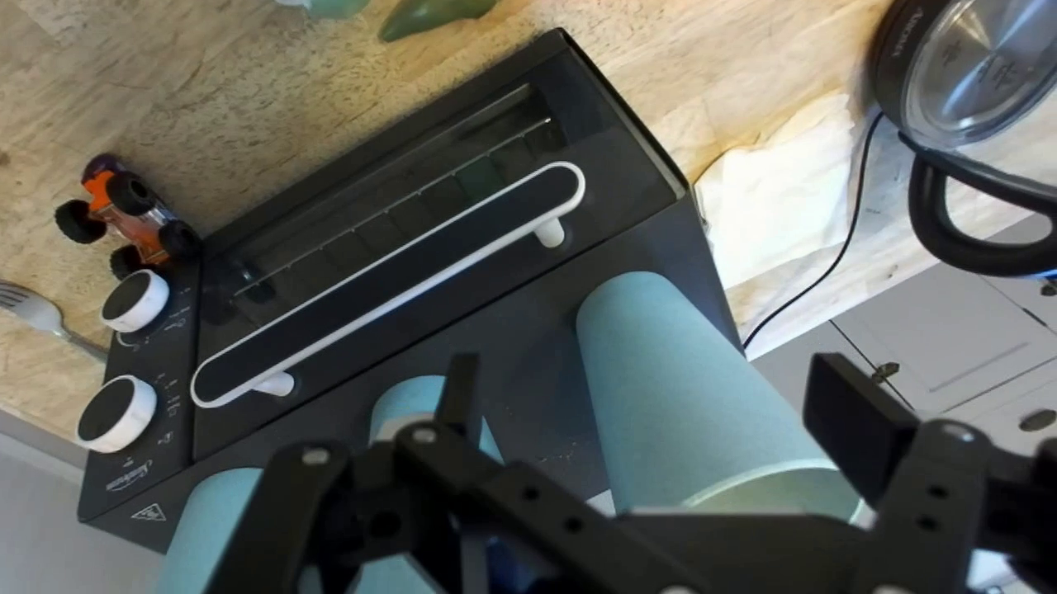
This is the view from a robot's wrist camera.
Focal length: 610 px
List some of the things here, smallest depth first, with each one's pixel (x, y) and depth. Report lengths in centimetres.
1. light blue cup: [683, 418]; 21.9 cm
2. black toaster oven: [481, 221]; 26.5 cm
3. light blue cup: [213, 510]; 29.4 cm
4. orange toy truck: [121, 200]; 36.9 cm
5. silver fork: [41, 313]; 44.9 cm
6. black electric kettle: [968, 86]; 46.2 cm
7. white paper towel: [778, 200]; 55.6 cm

